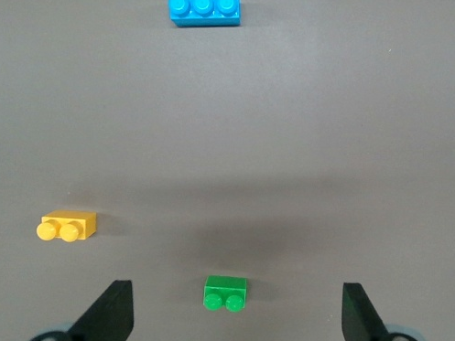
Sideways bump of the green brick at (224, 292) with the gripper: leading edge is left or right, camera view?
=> left
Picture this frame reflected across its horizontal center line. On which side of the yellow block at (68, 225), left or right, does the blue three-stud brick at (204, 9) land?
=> right
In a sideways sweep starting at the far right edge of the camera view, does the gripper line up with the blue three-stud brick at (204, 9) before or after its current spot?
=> after
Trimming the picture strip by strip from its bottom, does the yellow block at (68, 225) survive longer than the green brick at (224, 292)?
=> yes
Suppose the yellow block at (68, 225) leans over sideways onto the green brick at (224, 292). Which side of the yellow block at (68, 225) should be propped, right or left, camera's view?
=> right
